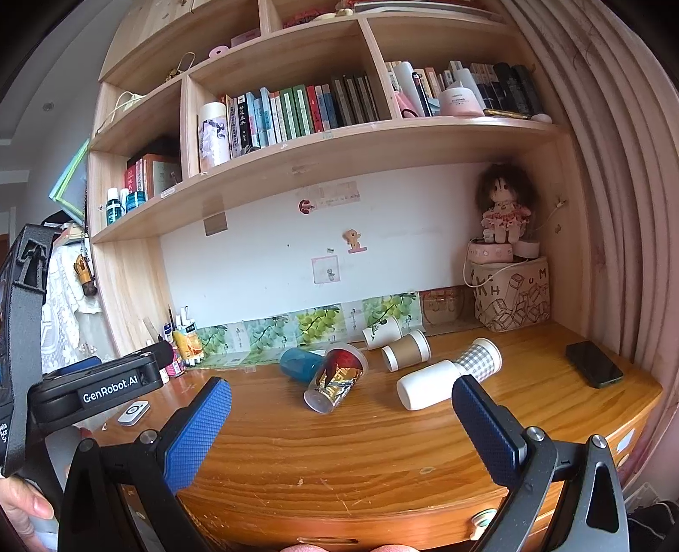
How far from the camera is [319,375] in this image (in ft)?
1.36

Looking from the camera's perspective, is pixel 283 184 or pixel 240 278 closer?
pixel 283 184

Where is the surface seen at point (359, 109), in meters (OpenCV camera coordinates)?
(0.041, -0.369, 0.500)

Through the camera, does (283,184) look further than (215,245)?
No

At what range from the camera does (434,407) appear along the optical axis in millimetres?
352

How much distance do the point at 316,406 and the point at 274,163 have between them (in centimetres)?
43.0

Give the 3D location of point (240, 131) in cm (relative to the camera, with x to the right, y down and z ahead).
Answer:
(-23.0, -34.3, 52.3)

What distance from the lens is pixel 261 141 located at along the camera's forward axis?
1.719 feet

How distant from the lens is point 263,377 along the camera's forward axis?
0.57 m

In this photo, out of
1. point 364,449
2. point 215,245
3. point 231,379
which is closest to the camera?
point 364,449

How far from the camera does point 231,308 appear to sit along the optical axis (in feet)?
2.49

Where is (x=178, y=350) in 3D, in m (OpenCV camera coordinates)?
(-0.495, 0.214, 0.679)

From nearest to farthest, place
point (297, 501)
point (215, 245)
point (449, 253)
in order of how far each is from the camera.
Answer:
1. point (297, 501)
2. point (449, 253)
3. point (215, 245)

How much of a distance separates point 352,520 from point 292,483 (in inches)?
3.68

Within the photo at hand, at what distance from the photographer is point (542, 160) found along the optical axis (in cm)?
44.6

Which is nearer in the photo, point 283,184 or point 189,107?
point 189,107

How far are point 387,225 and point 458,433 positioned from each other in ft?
1.73

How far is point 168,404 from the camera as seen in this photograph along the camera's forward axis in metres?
0.48

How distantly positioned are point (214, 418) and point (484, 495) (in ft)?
0.90

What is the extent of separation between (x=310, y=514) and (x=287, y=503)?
1.32 inches

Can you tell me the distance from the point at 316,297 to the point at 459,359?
1.433 ft

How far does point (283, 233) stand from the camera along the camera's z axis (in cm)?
71.3

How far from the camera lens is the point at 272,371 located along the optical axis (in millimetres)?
601
